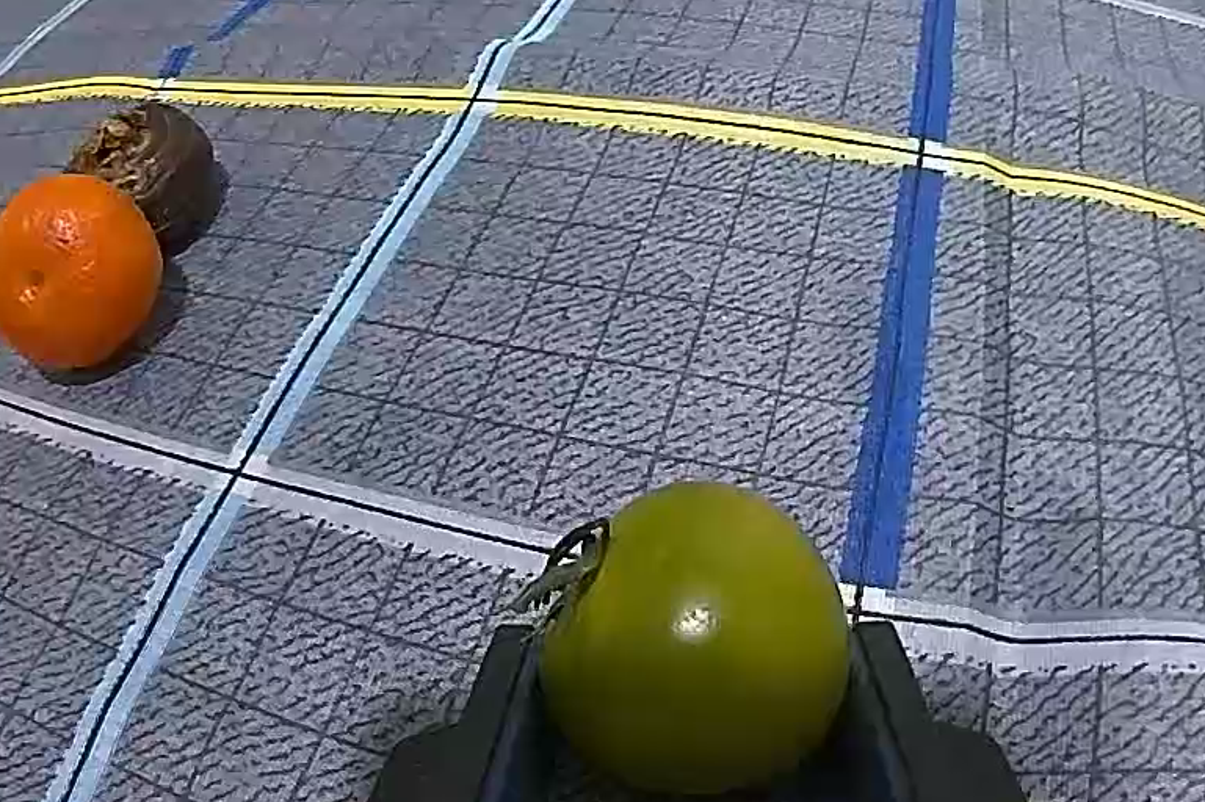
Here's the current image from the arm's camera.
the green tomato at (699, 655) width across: 32 millimeters
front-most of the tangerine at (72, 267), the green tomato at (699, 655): the green tomato
